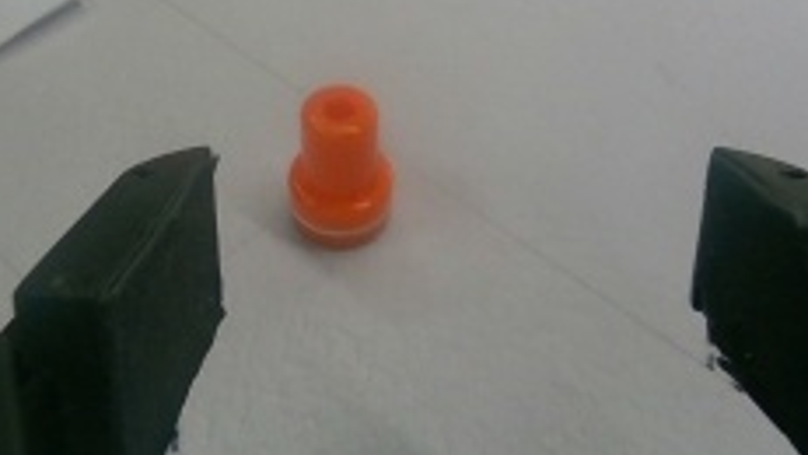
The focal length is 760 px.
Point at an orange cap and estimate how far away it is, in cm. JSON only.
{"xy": [344, 166], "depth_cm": 17.4}
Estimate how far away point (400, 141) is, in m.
0.22
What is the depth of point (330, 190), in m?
0.18
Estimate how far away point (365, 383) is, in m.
0.17
